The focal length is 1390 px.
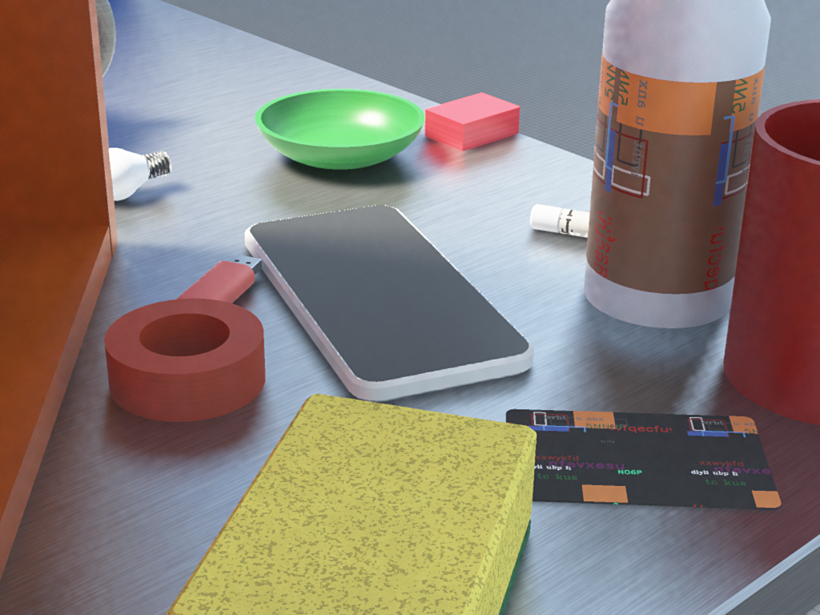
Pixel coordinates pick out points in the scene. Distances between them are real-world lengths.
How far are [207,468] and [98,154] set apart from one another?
17.7cm

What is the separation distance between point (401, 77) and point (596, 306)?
3309 mm

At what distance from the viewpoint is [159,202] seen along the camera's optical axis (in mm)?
646

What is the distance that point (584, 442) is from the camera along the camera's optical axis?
469 millimetres

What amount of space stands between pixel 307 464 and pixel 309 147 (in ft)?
0.968

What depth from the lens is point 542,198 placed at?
2.155 ft

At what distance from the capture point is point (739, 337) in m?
0.496

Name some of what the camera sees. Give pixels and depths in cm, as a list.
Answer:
- card [649, 460]: 46.0 cm

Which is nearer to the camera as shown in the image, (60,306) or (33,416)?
(33,416)

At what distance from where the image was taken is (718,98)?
501 millimetres

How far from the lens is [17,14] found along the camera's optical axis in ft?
1.784

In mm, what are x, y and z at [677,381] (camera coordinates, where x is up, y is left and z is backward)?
(-27, -97, -507)

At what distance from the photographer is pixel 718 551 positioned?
1.372 ft

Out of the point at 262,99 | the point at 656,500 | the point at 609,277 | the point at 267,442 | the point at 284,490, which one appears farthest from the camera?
the point at 262,99

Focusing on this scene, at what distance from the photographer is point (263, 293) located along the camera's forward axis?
1.855 ft

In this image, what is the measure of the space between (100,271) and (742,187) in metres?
0.257

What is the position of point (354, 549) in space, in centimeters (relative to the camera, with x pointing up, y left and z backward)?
(-6.2, 1.4, -35.5)

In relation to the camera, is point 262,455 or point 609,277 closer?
point 262,455
